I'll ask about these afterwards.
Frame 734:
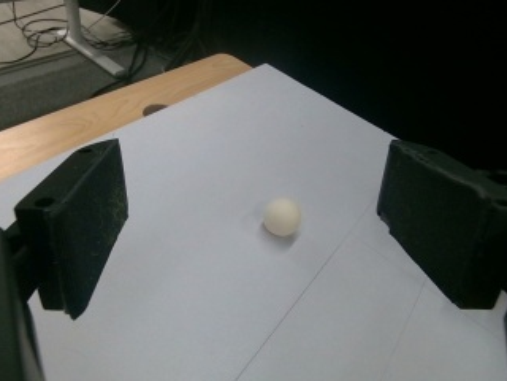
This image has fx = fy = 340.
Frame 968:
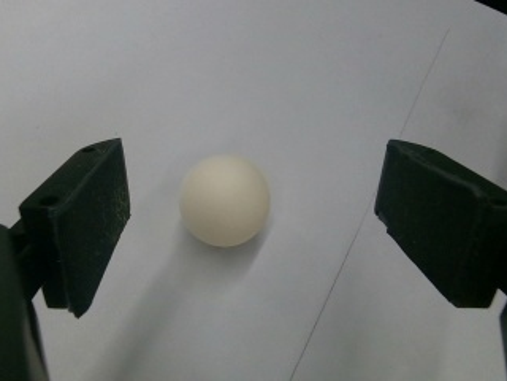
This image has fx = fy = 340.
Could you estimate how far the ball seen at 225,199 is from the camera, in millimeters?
About 135 millimetres
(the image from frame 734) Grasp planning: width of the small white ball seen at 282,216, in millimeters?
About 37 millimetres
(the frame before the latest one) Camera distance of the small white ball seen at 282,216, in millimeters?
About 350 millimetres
